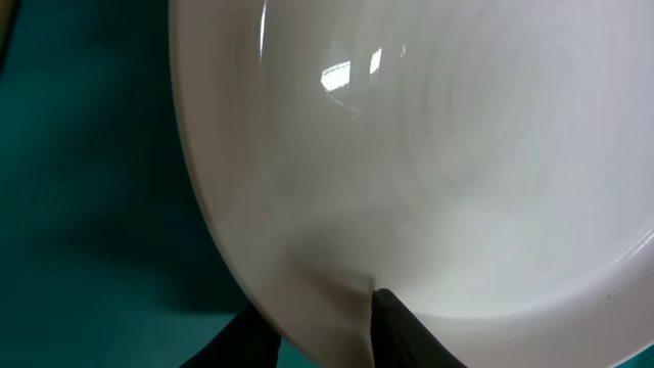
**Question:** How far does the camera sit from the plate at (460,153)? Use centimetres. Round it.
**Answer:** around 9 cm

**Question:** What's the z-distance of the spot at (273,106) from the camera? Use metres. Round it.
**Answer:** around 0.07 m

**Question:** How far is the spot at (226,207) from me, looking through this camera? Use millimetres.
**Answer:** around 73 mm

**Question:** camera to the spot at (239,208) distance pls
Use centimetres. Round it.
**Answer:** around 7 cm

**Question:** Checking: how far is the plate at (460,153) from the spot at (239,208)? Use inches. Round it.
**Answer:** around 2 in

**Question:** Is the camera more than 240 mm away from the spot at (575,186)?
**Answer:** no

